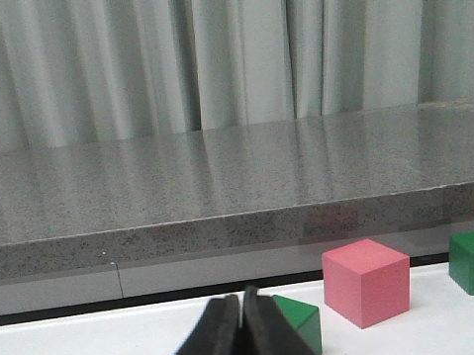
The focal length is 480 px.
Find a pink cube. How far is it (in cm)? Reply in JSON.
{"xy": [367, 274], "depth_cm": 44.8}
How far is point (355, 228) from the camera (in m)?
0.547
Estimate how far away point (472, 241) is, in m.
0.506
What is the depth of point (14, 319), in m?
0.555
